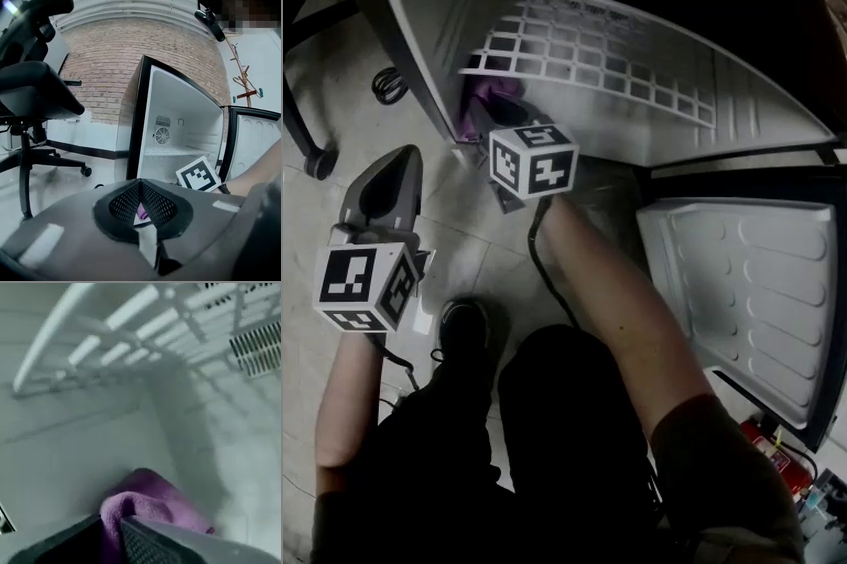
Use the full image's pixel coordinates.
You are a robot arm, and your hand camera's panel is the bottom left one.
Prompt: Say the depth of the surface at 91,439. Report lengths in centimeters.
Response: 14 cm

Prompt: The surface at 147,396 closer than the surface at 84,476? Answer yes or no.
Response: no

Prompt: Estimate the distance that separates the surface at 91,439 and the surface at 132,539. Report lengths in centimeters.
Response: 9 cm

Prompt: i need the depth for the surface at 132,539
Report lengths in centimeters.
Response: 8 cm

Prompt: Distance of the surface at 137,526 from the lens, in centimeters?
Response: 9 cm

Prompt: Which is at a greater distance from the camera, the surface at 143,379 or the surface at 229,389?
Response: the surface at 143,379

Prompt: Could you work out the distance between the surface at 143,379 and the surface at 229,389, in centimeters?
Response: 12 cm

